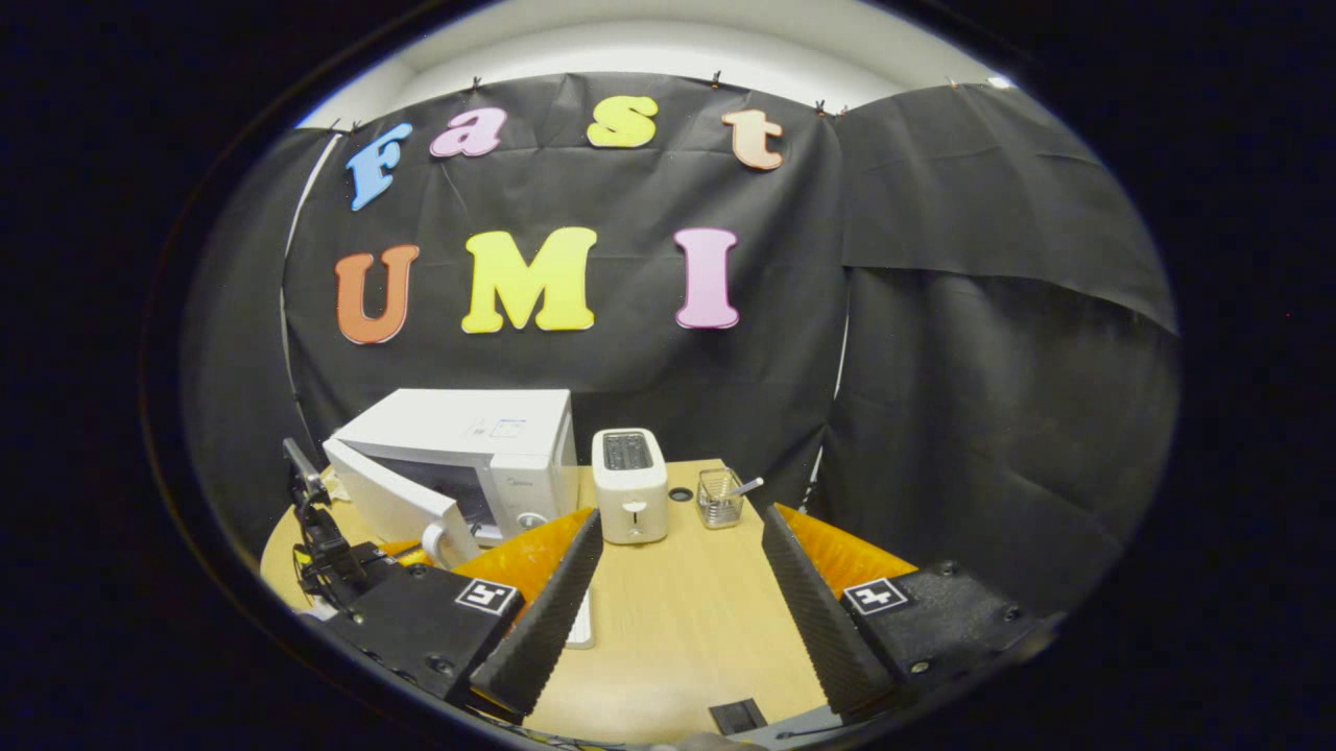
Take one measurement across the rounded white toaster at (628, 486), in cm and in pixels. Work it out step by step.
Physical span ≈ 11.8 cm
Endpoints: (595, 488), (667, 484)
Span in the image = √((667 − 595)² + (488 − 484)²) = 72 px
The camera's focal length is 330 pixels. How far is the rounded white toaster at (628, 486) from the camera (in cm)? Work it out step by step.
Depth = focal length × physical span ÷ span in the image = 330 × 11.8 ÷ 72 = 54.1 cm
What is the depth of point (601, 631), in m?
0.337
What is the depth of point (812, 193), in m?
0.767
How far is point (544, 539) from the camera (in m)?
0.110
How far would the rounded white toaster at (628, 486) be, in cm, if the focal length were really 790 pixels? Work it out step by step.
Depth = focal length × physical span ÷ span in the image = 790 × 11.8 ÷ 72 = 129.5 cm
